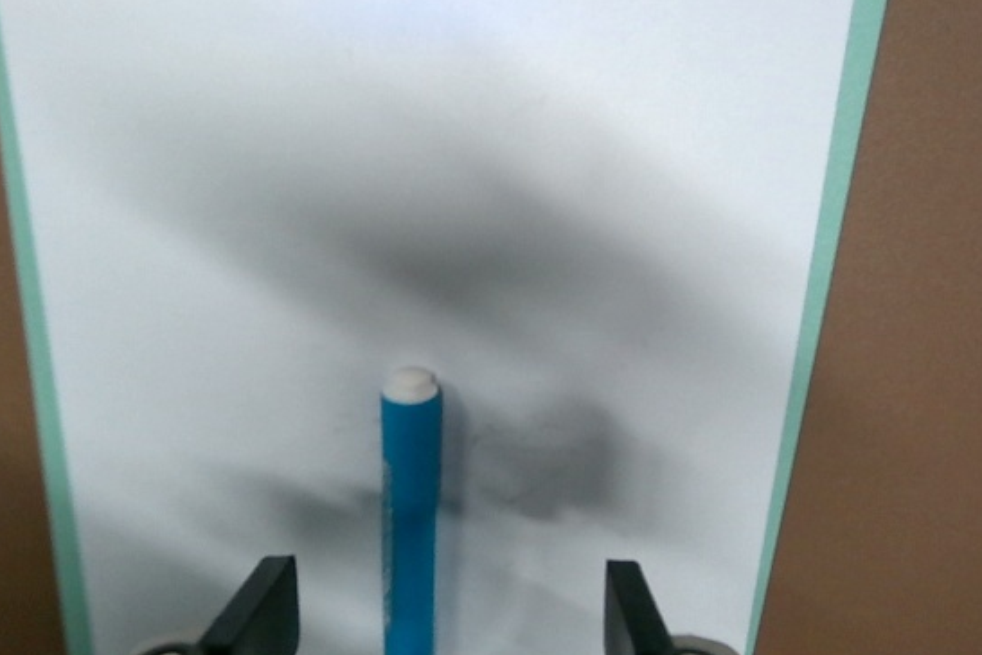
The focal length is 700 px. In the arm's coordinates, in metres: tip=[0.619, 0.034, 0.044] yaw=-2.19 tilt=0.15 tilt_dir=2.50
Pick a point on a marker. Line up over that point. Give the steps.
Marker: pixel (410, 533)
Where the gripper would land: (464, 497)
Gap right in the picture ~ -0.015 m
Gap up in the picture ~ -0.005 m
Picture right, in the arm's axes = (cos(yaw), sin(yaw)) = (cos(-2.19), sin(-2.19)) = (-0.580, -0.814)
Picture up, in the arm's axes = (-sin(yaw), cos(yaw)) = (0.814, -0.580)
Move = gap right * picture right + gap up * picture up = -0.015 * (-0.580, -0.814) + (-0.005) * (0.814, -0.580) = (0.005, 0.015) m
New position = tip + move = (0.619, 0.034) + (0.005, 0.015) = (0.624, 0.049) m
Length of the move = sqrt(0.005**2 + 0.015**2) = 0.016 m
Lined up already (within 0.02 m)? 0.016 < 0.02, so yes
